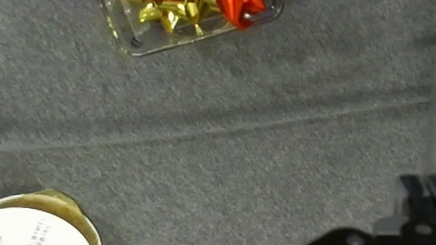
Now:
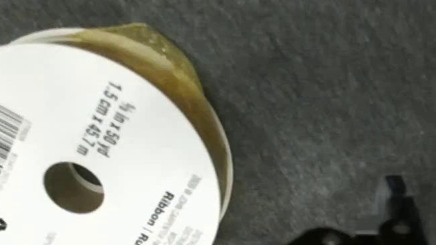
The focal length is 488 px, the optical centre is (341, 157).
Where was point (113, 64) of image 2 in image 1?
[40, 211]
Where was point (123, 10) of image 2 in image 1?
[42, 185]
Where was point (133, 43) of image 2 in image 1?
[47, 197]
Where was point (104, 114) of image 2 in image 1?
[38, 231]
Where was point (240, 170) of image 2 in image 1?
[104, 242]
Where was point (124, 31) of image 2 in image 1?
[42, 193]
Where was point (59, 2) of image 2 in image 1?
[12, 185]
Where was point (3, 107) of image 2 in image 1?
out of view
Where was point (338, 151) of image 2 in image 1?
[148, 228]
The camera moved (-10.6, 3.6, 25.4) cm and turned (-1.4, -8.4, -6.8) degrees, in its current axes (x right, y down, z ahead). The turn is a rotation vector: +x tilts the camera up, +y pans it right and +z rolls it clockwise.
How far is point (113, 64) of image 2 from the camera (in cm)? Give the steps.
Same point in image 1: (40, 211)
Lens distortion: small
Corrected for the turn = (40, 211) rotated by (1.4, 8.4, 6.8) degrees = (128, 166)
Parallax in y = 166 - 64 = 102 px
Pixels from centre = 166 - 157 = 9 px
Depth = (focal length · move down - pixels from centre · move ahead) / parallax = (488 · 3.6 - 9 · 25.4) / 102 = (1756.8 - 228.6) / 102 = 1528.2 / 102 = 15.0 cm
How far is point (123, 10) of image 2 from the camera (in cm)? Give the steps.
Same point in image 1: (42, 185)
Lens distortion: small
Corrected for the turn = (42, 185) rotated by (1.4, 8.4, 6.8) degrees = (132, 143)
Parallax in y = 143 - 10 = 133 px
Pixels from centre = 143 - 157 = -14 px
Depth = (focal length · move down - pixels from centre · move ahead) / parallax = (488 · 3.6 - (-14) · 25.4) / 133 = (1756.8 - (-355.6)) / 133 = 2112.4 / 133 = 15.9 cm
